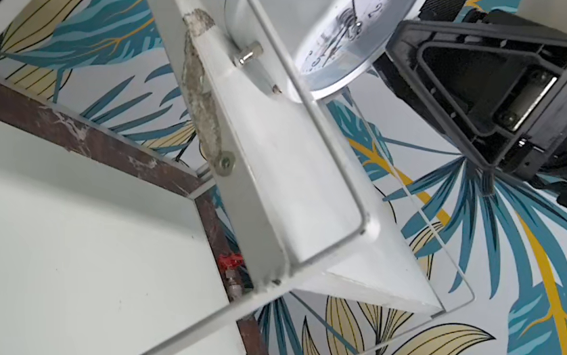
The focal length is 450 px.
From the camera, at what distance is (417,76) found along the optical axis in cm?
23.5

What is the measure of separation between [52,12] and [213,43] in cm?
49.3

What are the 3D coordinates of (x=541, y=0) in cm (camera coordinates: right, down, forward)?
(13.7, -9.1, 27.6)

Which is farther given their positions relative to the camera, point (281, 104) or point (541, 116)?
point (541, 116)

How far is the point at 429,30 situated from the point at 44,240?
24.9 centimetres

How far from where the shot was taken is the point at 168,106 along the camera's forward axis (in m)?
0.81

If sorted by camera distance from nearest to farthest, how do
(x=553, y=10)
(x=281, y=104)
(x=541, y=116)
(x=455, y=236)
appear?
(x=281, y=104) < (x=541, y=116) < (x=553, y=10) < (x=455, y=236)

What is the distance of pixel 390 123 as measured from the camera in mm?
900

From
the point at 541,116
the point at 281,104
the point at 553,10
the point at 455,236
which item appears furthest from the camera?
the point at 455,236

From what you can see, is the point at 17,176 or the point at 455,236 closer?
the point at 17,176

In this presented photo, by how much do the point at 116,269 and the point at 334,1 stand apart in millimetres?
235

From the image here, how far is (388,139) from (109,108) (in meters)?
0.51

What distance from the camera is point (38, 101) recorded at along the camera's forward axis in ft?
2.13

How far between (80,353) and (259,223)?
19.2 cm

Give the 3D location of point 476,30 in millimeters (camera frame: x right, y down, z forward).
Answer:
(89, -66, 235)

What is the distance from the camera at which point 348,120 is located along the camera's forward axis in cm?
93.8

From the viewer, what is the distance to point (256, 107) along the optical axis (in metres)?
0.17

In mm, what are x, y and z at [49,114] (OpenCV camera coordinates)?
(-343, -87, 612)

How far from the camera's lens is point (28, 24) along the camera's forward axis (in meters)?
0.55

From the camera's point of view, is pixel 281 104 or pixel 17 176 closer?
pixel 281 104

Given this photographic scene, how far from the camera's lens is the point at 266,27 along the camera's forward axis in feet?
0.52

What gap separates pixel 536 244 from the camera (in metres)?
0.77
